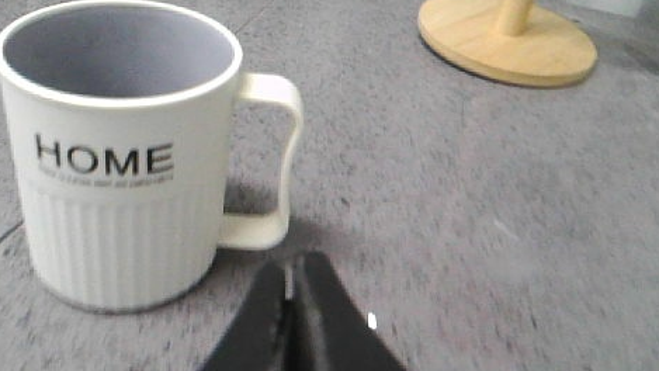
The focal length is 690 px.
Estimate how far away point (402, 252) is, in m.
0.307
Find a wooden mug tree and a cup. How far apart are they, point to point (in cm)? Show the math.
Wooden mug tree: pixel (502, 37), depth ≈ 49.0 cm
Cup: pixel (121, 89), depth ≈ 28.0 cm
Difference across the image ≈ 22.5 cm
Depth difference = 49.0 − 28.0 = 21.0 cm
Distance = √(difference across the image² + depth difference²) = √(22.5² + 21.0²) = 30.8 cm
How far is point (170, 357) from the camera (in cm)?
24.6
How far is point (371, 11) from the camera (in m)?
0.536
